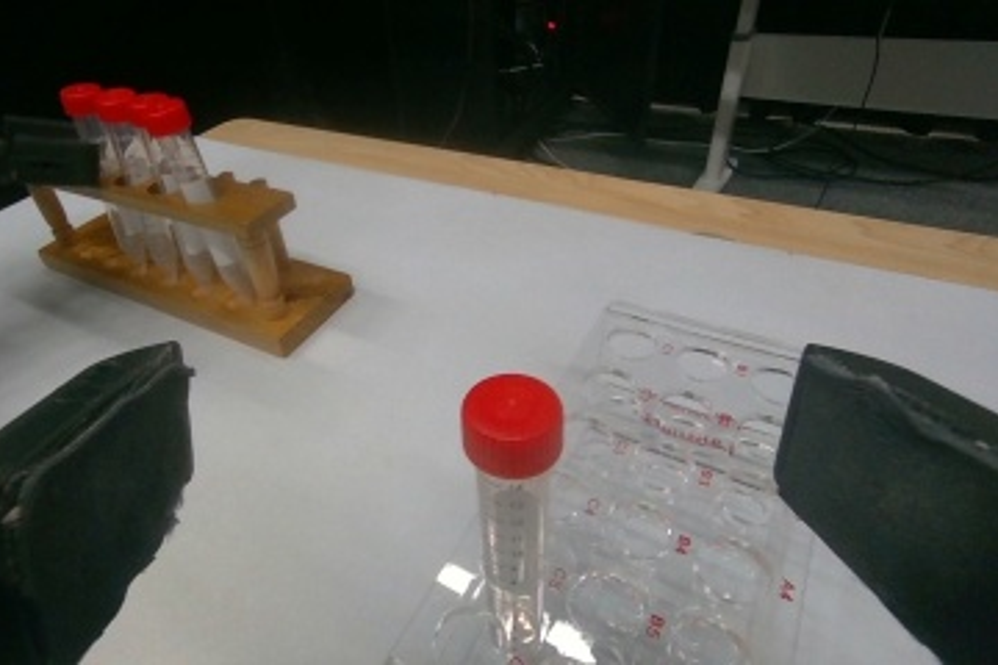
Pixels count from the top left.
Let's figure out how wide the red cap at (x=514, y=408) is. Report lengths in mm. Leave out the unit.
19
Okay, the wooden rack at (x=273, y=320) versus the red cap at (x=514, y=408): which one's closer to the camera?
red cap
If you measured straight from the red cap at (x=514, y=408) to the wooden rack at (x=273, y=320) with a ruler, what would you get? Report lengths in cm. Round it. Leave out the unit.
24
